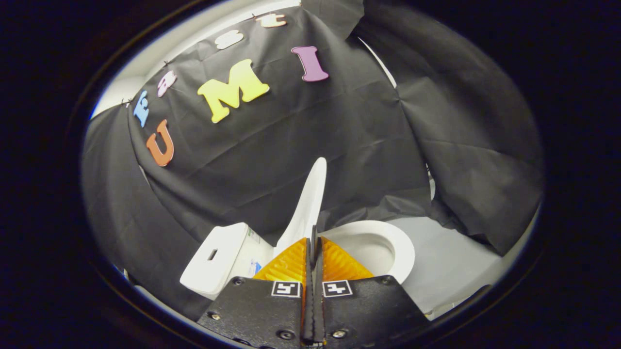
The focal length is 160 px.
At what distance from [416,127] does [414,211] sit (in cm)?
73.6

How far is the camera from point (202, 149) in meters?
0.800

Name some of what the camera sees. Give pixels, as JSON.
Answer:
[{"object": "light grey floor", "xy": [451, 261]}, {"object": "pale wall", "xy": [159, 48]}]

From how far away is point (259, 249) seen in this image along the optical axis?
484 millimetres

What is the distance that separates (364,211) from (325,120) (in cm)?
81.4

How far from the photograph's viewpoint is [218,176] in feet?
2.953

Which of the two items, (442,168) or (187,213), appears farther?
(187,213)

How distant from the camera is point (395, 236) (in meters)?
0.399

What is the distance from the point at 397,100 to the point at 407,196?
0.786 metres

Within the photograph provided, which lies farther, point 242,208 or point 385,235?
point 242,208

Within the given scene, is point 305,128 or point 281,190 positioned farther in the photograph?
point 281,190

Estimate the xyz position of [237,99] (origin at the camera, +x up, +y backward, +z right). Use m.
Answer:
(0.505, -0.701, -0.437)

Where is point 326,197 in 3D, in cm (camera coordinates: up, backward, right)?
(-16.7, -107.9, 7.9)

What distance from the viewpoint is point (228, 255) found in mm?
339

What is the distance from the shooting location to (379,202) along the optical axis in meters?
1.106

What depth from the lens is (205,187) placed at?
91.4 centimetres

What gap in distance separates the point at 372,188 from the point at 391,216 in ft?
1.020

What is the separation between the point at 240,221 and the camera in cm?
108.4
